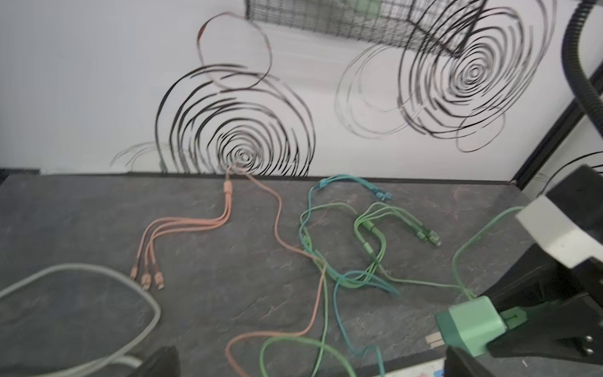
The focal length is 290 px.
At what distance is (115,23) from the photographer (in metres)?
0.45

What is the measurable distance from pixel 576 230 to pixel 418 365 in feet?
0.87

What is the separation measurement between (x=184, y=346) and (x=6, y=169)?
489 mm

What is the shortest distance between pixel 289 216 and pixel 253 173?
0.16 m

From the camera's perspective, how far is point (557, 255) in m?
0.15

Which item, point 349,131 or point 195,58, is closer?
point 195,58

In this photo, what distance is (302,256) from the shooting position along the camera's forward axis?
1.537 ft

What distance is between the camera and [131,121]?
53.7cm

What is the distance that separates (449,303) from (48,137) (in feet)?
2.42

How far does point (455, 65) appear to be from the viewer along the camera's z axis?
0.57 meters

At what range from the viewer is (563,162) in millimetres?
701

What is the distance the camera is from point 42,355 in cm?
31.6

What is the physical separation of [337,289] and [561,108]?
2.324 ft

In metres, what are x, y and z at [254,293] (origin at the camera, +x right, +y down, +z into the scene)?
(-0.067, 0.141, 0.408)

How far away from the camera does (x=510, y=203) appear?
0.69 m

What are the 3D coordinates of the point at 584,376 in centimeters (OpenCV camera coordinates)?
(41.5, 25.7, 39.4)

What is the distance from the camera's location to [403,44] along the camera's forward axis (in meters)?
0.54

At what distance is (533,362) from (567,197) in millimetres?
382

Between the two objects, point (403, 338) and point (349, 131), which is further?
point (349, 131)

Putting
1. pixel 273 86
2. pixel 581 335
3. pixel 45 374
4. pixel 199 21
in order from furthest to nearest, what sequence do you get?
pixel 273 86 → pixel 199 21 → pixel 45 374 → pixel 581 335

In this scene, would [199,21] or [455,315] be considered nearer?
[455,315]

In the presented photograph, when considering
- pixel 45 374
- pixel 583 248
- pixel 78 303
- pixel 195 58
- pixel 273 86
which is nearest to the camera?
pixel 583 248

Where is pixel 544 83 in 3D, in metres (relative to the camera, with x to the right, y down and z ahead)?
(0.548, -0.220, 0.628)
